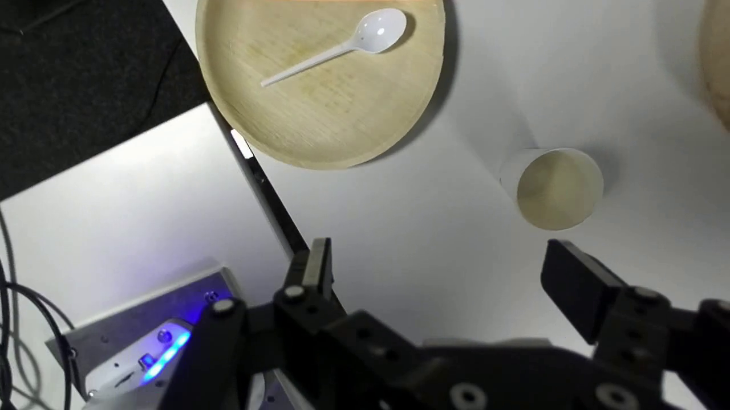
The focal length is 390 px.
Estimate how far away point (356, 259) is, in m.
0.47
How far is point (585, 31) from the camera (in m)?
0.40
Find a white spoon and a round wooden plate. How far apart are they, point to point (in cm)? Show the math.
White spoon: at (381, 27), depth ~ 39.5 cm
Round wooden plate: at (328, 117), depth ~ 43.0 cm
Offset in the image plane ~ 10.1 cm
Depth offset = 43.0 - 39.5 = 3.5 cm
Straight-line distance = sqrt(offset in the image plane**2 + depth offset**2) = sqrt(10.1**2 + 3.5**2) = 10.7 cm
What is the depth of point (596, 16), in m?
0.40
